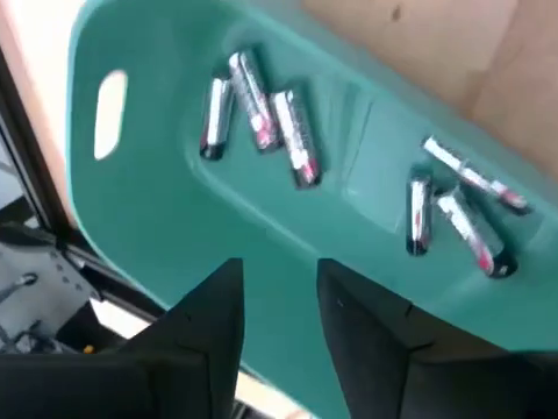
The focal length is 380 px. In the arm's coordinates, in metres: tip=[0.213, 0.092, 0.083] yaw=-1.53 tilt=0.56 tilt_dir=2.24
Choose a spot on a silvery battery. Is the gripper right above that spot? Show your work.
Silvery battery: pixel (249, 85)
Spot straight below the gripper: (363, 143)
Gap right in the picture ≈ -0.056 m
Gap up in the picture ≈ 0.021 m
Picture right, in the arm's axes = (cos(yaw), sin(yaw)) = (cos(-1.53), sin(-1.53)) = (0.041, -0.999)
Picture up, in the arm's axes = (-sin(yaw), cos(yaw)) = (0.999, 0.041)
Move = gap right × picture right + gap up × picture up = -0.056 × (0.041, -0.999) + 0.021 × (0.999, 0.041) = (0.019, 0.057) m
New position = tip + move = (0.213, 0.092) + (0.019, 0.057) = (0.232, 0.149) m
Length of the move = √(0.019² + 0.057²) = 0.060 m
Lined up (within 0.02 m)? 0.060 ≥ 0.02, so no
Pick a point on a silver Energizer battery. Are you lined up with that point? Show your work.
Silver Energizer battery: pixel (496, 262)
Spot straight below the gripper: (363, 143)
Gap right in the picture ≈ 0.069 m
Gap up in the picture ≈ -0.037 m
Picture right, in the arm's axes = (cos(yaw), sin(yaw)) = (cos(-1.53), sin(-1.53)) = (0.041, -0.999)
Picture up, in the arm's axes = (-sin(yaw), cos(yaw)) = (0.999, 0.041)
Move = gap right × picture right + gap up × picture up = 0.069 × (0.041, -0.999) + (-0.037) × (0.999, 0.041) = (-0.034, -0.070) m
New position = tip + move = (0.213, 0.092) + (-0.034, -0.070) = (0.179, 0.022) m
Length of the move = √((-0.034)² + (-0.070)²) = 0.078 m
Lined up (within 0.02 m)? 0.078 ≥ 0.02, so no
